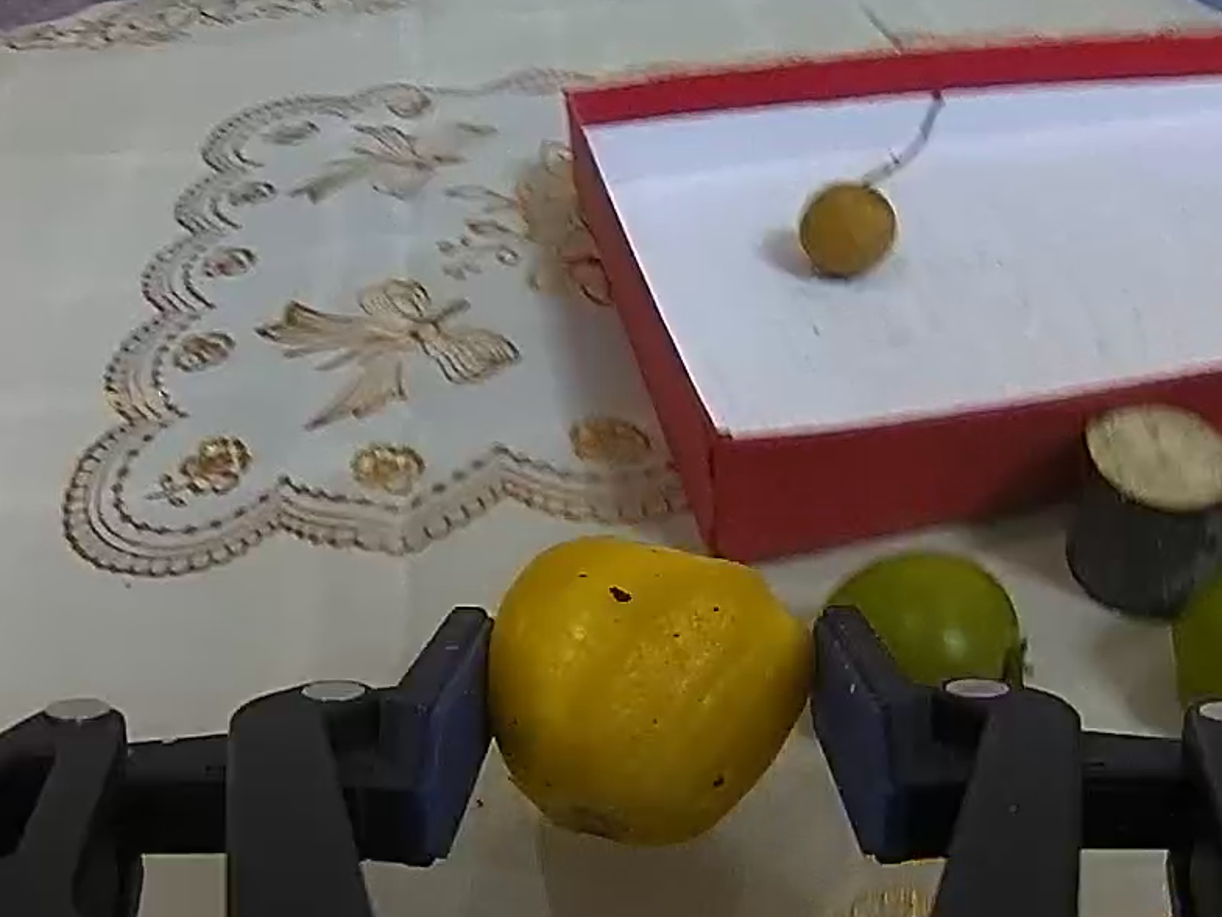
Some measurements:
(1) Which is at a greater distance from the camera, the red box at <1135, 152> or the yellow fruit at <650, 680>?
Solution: The red box is the farther one.
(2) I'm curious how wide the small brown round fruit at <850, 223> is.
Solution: I'd say 0.027 metres.
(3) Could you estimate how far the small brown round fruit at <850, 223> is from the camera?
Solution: Close to 0.318 metres.
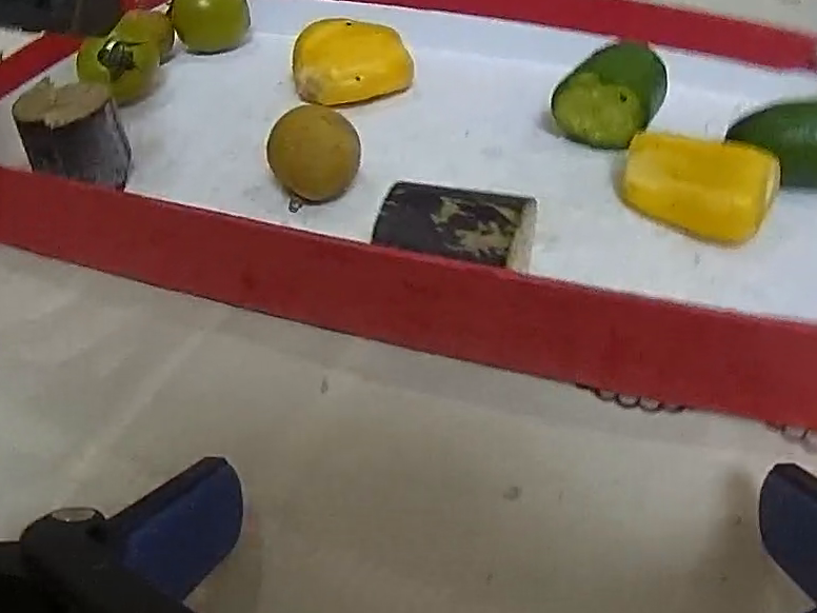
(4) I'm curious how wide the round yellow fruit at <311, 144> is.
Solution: I'd say 0.030 metres.
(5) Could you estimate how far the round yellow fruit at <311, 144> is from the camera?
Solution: Close to 0.228 metres.
